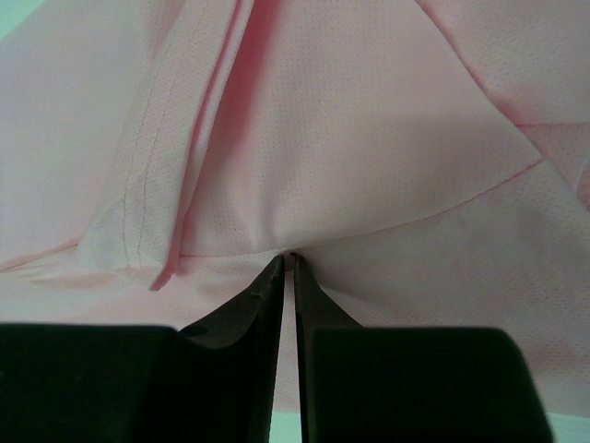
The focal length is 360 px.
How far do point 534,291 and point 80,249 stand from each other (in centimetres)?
18.9

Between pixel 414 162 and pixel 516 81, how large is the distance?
36 millimetres

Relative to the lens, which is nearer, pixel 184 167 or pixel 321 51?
pixel 321 51

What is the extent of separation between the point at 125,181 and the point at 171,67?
0.051 metres

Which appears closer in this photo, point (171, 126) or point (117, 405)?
point (117, 405)

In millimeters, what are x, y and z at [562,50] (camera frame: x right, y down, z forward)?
(72, -46, 99)

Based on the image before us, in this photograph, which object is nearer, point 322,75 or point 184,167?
point 322,75

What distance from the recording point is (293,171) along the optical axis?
0.131 metres

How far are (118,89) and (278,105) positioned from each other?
0.074m

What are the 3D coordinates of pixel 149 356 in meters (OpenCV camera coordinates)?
(-0.014, 0.012, 0.033)

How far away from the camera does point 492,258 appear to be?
120mm

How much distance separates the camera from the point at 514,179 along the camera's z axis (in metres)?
0.111

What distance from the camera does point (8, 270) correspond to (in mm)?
205

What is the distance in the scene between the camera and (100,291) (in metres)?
0.188

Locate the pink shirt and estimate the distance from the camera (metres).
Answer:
[369, 138], 0.121 metres

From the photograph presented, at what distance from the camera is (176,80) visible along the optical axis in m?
0.133

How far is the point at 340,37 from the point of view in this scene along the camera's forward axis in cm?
11.6

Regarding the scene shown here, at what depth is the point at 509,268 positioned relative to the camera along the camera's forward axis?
118mm
